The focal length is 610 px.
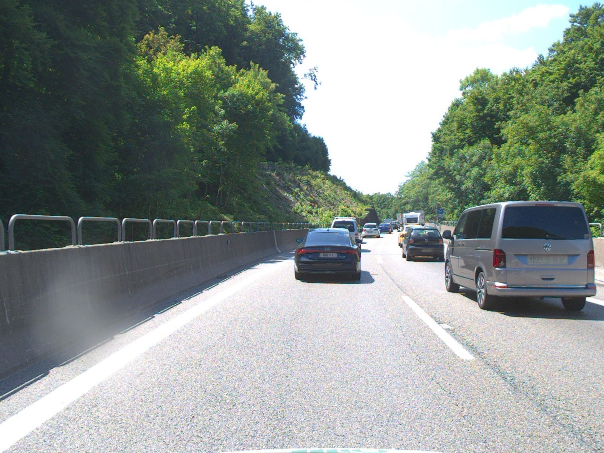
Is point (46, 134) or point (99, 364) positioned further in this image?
point (46, 134)

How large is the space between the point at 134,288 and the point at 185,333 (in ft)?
8.19

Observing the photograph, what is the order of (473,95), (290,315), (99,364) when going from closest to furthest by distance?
(99,364) < (290,315) < (473,95)

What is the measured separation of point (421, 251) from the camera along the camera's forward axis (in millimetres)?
25665

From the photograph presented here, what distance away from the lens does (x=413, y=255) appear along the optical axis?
85.4 ft

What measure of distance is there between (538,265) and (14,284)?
793 centimetres

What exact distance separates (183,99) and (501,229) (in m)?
41.7

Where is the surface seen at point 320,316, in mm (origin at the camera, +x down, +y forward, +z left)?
(1429, 10218, -314)

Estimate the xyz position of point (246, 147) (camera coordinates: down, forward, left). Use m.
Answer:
(-9.54, 76.92, 6.97)

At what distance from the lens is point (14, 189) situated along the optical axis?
33113mm

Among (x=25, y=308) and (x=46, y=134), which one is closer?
(x=25, y=308)

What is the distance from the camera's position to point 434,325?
916 centimetres

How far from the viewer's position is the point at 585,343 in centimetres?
792

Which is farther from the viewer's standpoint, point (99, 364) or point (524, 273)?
point (524, 273)

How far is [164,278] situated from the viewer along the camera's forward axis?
12489 millimetres

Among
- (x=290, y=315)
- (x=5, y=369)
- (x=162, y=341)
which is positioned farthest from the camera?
(x=290, y=315)

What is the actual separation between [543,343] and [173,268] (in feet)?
26.2

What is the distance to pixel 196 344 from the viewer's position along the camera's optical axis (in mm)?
7569

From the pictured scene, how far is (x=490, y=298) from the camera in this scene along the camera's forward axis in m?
10.8

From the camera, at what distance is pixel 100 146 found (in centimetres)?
3581

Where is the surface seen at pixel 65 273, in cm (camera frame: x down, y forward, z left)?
(57, 789, 304)

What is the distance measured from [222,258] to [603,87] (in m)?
43.4

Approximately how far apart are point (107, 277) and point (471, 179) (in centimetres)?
6064
